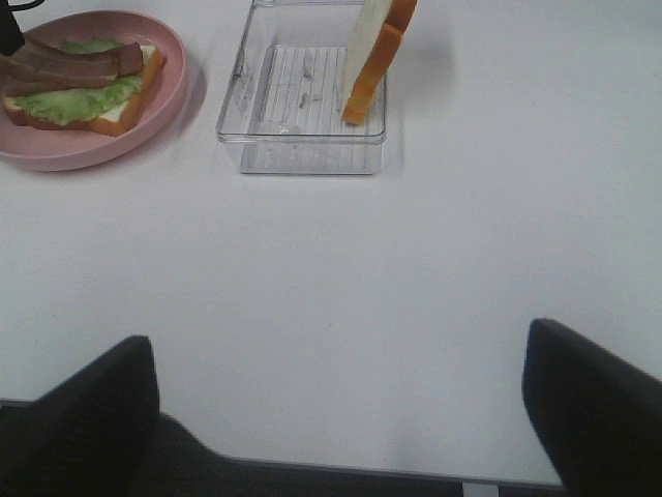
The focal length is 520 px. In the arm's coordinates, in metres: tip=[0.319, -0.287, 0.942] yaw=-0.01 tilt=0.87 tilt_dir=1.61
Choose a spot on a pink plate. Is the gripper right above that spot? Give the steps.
Pink plate: pixel (33, 149)
Spot straight below the gripper: (345, 455)
Gap right in the image ~ -0.267 m
Gap up in the image ~ 0.251 m
Image right, in the arm's axes = (cos(yaw), sin(yaw)) = (cos(-0.01), sin(-0.01)) = (1.000, -0.010)
Image up, in the arm's axes = (-sin(yaw), cos(yaw)) = (0.010, 1.000)
Move = gap right * image right + gap up * image up = -0.267 * (1.000, -0.010) + 0.251 * (0.010, 1.000) = (-0.264, 0.254) m
Goal = tip + move = (0.319, -0.287) + (-0.264, 0.254) = (0.055, -0.033) m
Distance to move = sqrt((-0.264)**2 + 0.254**2) = 0.366 m
Lined up (within 0.02 m)? 0.366 >= 0.02, so no
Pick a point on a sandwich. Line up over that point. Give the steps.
Sandwich: pixel (90, 85)
Spot straight below the gripper: (345, 455)
Gap right in the image ~ -0.216 m
Gap up in the image ~ 0.301 m
Image right, in the arm's axes = (cos(yaw), sin(yaw)) = (cos(-0.01), sin(-0.01)) = (1.000, -0.010)
Image up, in the arm's axes = (-sin(yaw), cos(yaw)) = (0.010, 1.000)
Move = gap right * image right + gap up * image up = -0.216 * (1.000, -0.010) + 0.301 * (0.010, 1.000) = (-0.213, 0.303) m
Goal = tip + move = (0.319, -0.287) + (-0.213, 0.303) = (0.106, 0.016) m
Distance to move = sqrt((-0.213)**2 + 0.303**2) = 0.370 m
Already lined up (within 0.02 m)? 0.370 >= 0.02, so no
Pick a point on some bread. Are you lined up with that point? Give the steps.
Bread: pixel (383, 21)
Spot straight below the gripper: (345, 455)
Gap right in the image ~ 0.034 m
Gap up in the image ~ 0.282 m
Image right, in the arm's axes = (cos(yaw), sin(yaw)) = (cos(-0.01), sin(-0.01)) = (1.000, -0.010)
Image up, in the arm's axes = (-sin(yaw), cos(yaw)) = (0.010, 1.000)
Move = gap right * image right + gap up * image up = 0.034 * (1.000, -0.010) + 0.282 * (0.010, 1.000) = (0.037, 0.282) m
Goal = tip + move = (0.319, -0.287) + (0.037, 0.282) = (0.356, -0.005) m
Distance to move = sqrt(0.037**2 + 0.282**2) = 0.284 m
Lined up (within 0.02 m)? 0.284 >= 0.02, so no
